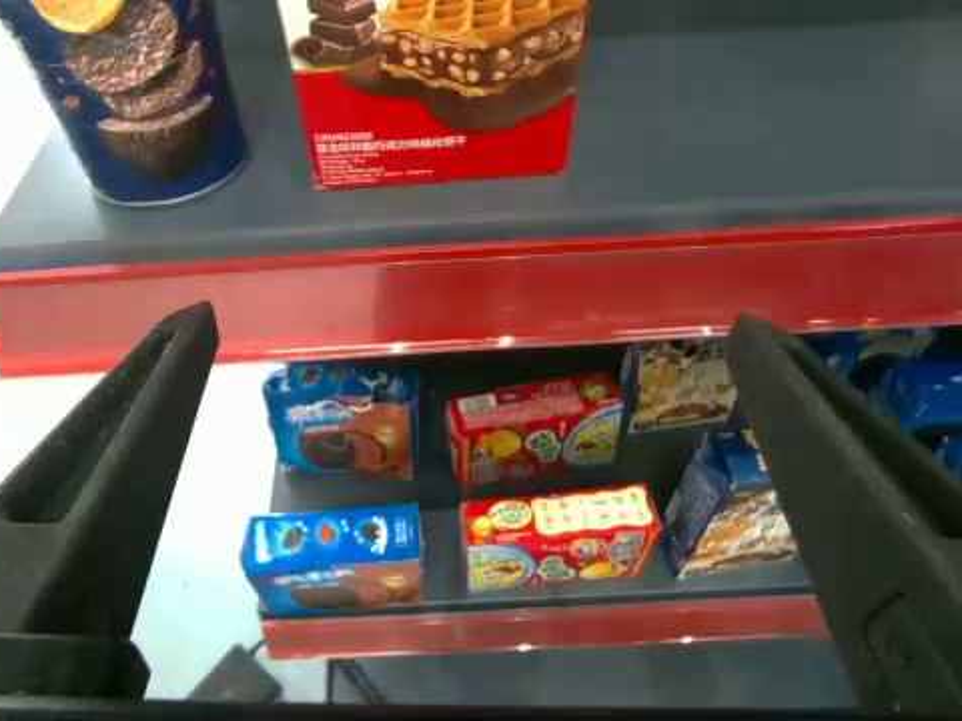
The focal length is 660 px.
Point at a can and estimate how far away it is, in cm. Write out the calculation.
Position in the image: (123, 53)
Edge pixels: (53, 108), (223, 70)
Size in the image = √((223 − 53)² + (108 − 70)²) = 174 px
Actual size ≈ 6.1 cm
Distance from the camera = focal length × actual size / size in the image = 660 × 6.1 / 174 = 23.1 cm
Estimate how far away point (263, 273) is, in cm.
23.9
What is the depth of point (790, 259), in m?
0.236
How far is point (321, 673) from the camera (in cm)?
99.4
